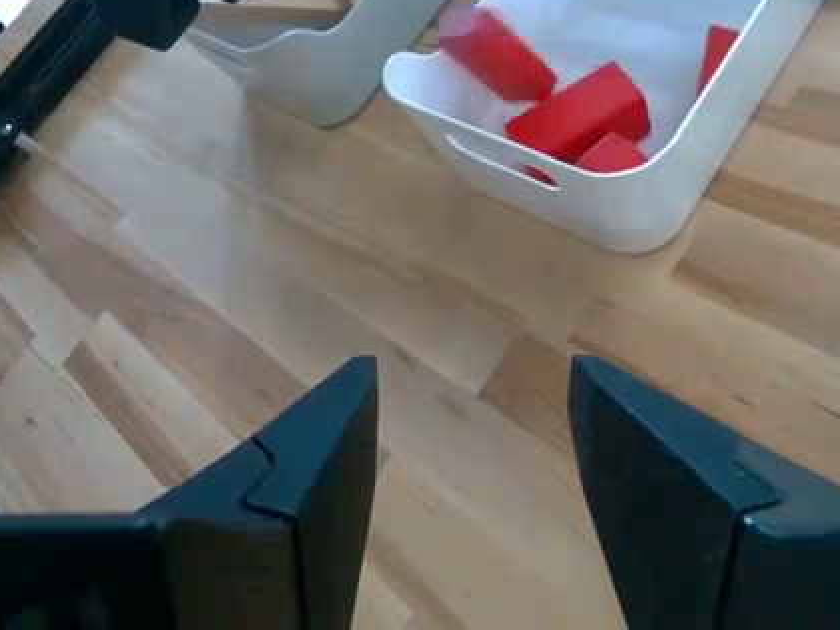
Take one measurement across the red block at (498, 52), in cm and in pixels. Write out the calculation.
Real span: about 2.7 cm
Edge pixels: (476, 76), (514, 35)
Span in the image = sqrt((514 - 476)^2 + (76 - 35)^2) = 56 px
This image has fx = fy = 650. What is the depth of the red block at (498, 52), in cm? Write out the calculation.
Depth = focal length * real span / span in the image = 650 * 2.7 / 56 = 31.3 cm
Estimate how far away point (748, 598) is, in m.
0.06
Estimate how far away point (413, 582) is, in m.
0.28
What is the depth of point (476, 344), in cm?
31.5
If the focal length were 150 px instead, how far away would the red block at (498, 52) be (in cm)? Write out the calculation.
Depth = focal length * real span / span in the image = 150 * 2.7 / 56 = 7.2 cm
